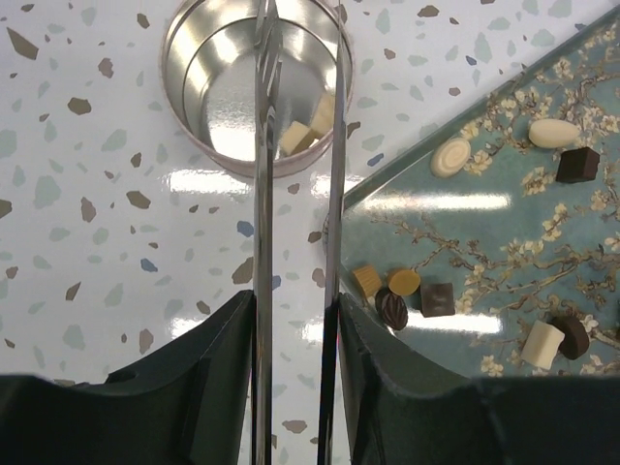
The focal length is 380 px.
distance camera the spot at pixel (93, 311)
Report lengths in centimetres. 31.2 cm.
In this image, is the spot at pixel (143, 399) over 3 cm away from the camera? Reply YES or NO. YES.
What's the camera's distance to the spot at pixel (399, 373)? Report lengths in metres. 0.072 m.
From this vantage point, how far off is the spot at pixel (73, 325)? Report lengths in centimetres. 31.1 cm.
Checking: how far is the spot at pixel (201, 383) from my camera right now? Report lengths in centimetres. 7.2 cm.
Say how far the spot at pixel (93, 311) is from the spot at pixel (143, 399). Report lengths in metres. 0.313 m.
